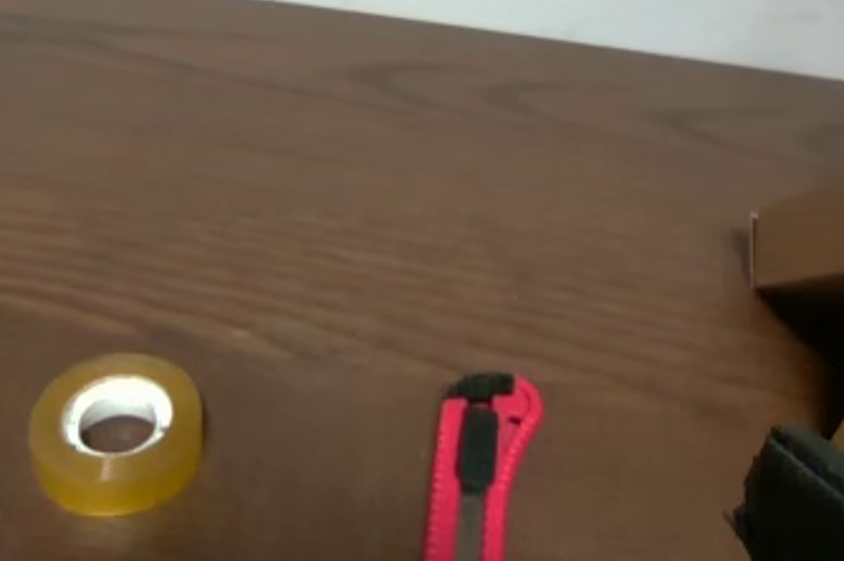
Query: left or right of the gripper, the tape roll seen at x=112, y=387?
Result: Hmm, left.
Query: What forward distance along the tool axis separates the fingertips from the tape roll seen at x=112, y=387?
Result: Approx. 155 mm.
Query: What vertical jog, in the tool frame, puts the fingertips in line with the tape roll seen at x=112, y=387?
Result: The gripper should go 120 mm down.
